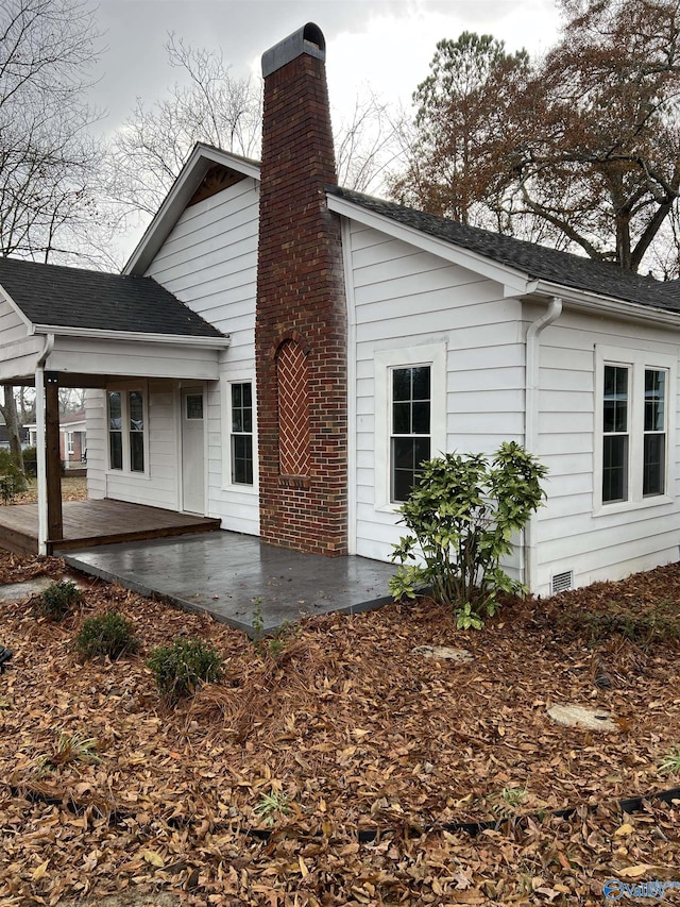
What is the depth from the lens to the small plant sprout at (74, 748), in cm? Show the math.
Edge pixels: (38, 763), (99, 756)
Actual span across the view ≈ 32.3 cm
Span in the image = √((99 − 38)² + (763 − 756)²) = 61 px
Focal length ≈ 640 px
Depth = focal length × actual span / span in the image = 640 × 32.3 / 61 = 338.9 cm
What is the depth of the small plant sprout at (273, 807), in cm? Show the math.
Edge pixels: (253, 809), (289, 809)
Actual span across the view ≈ 16.4 cm
Span in the image = 289 − 253 = 36 px
Depth = focal length × actual span / span in the image = 640 × 16.4 / 36 = 291.6 cm
